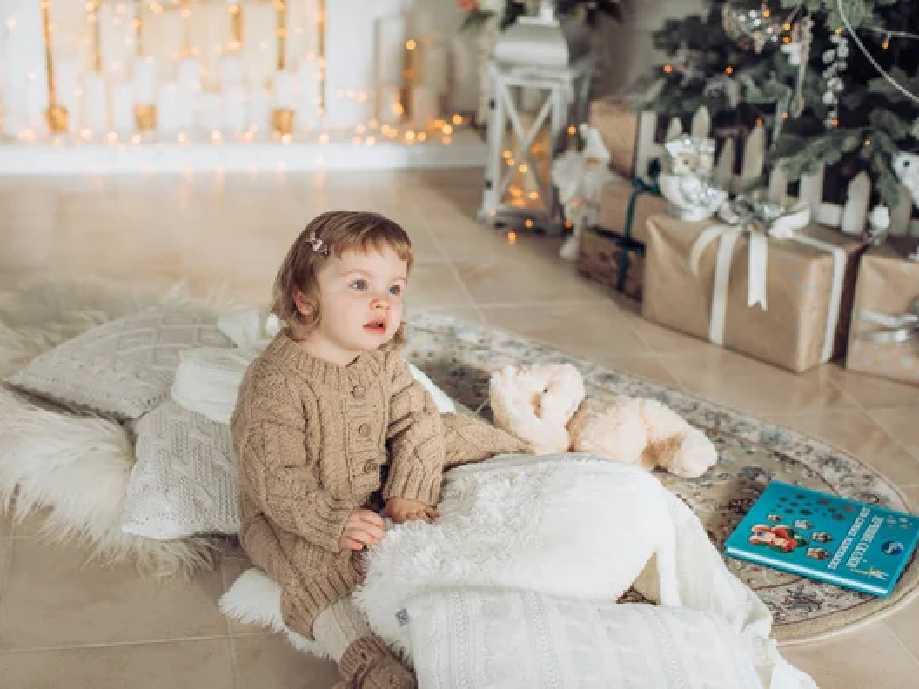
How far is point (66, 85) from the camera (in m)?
4.535
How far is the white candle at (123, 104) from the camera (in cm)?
461.3
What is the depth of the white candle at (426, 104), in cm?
477.3
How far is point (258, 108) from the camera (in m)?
4.762
